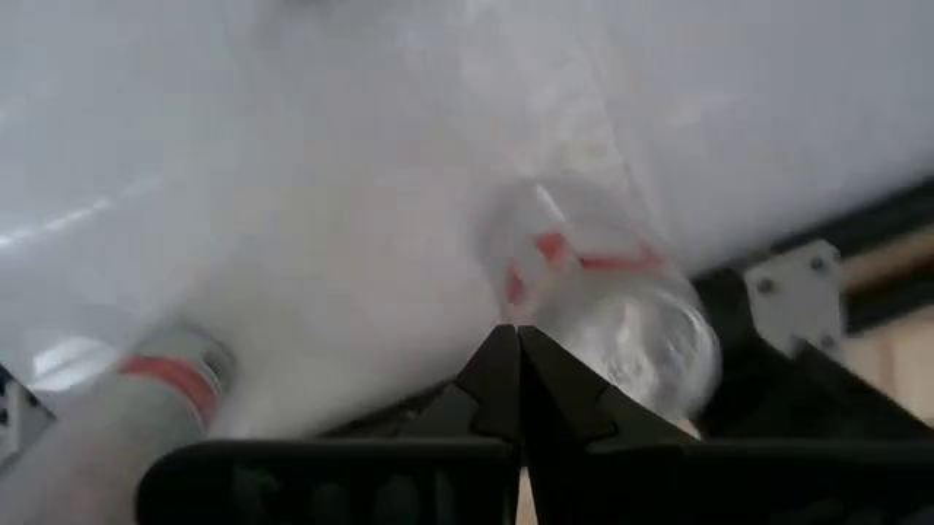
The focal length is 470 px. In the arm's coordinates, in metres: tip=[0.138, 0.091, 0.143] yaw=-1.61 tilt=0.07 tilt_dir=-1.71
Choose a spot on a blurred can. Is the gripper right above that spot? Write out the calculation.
Blurred can: at (613, 312)
Where the gripper would land: (467, 199)
Offset right in the picture ≈ 0.036 m
Offset up in the picture ≈ -0.008 m
Picture right, in the arm's axes = (cos(yaw), sin(yaw)) = (cos(-1.61), sin(-1.61)) = (-0.039, -0.999)
Picture up, in the arm's axes = (-sin(yaw), cos(yaw)) = (0.999, -0.039)
Move = offset right * picture right + offset up * picture up = 0.036 * (-0.039, -0.999) + (-0.008) * (0.999, -0.039) = (-0.009, -0.036) m
Goal = tip + move = (0.138, 0.091) + (-0.009, -0.036) = (0.129, 0.055) m
Length of the move = sqrt((-0.009)^2 + (-0.036)^2) = 0.037 m
Lined up (within 0.02 m)? 0.037 >= 0.02, so no
